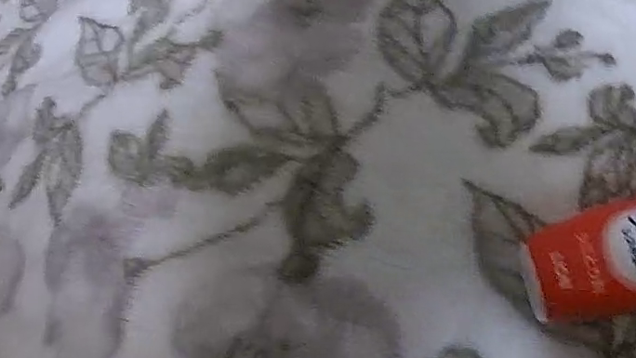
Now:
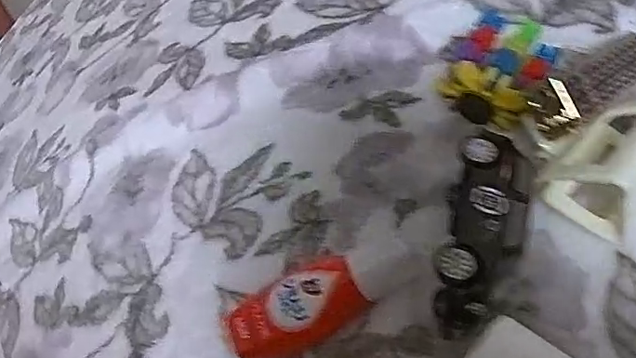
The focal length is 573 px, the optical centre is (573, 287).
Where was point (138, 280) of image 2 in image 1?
[311, 140]
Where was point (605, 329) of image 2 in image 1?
out of view
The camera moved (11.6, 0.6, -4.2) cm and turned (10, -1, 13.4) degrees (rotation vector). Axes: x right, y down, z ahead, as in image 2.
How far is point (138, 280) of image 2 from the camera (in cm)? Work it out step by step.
Same point in image 1: (311, 140)
Lens distortion: too large to triangulate
Depth by eye ≈ 20.4 cm
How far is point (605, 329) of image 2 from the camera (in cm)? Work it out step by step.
Same point in image 1: out of view, so can't triangulate
Depth by eye ≈ 19.1 cm
